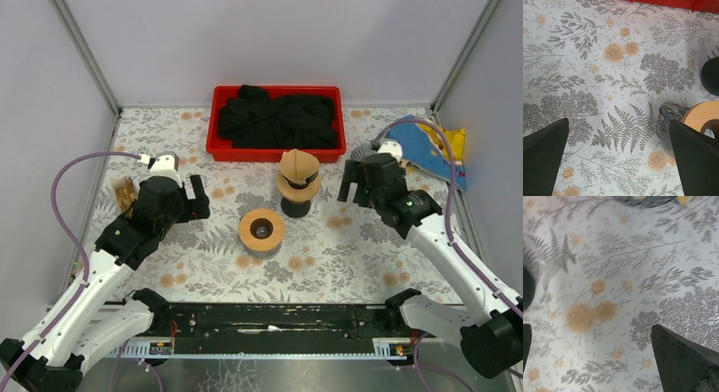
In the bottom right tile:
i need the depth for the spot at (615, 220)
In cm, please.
32.6 cm, roughly.
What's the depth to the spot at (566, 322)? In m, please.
The depth is 0.320 m.
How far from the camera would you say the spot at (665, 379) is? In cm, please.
I'd say 12.5 cm.
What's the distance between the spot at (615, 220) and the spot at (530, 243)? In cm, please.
Close to 13.9 cm.
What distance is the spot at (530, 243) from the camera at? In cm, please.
32.4 cm, roughly.
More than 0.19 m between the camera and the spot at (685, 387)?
no
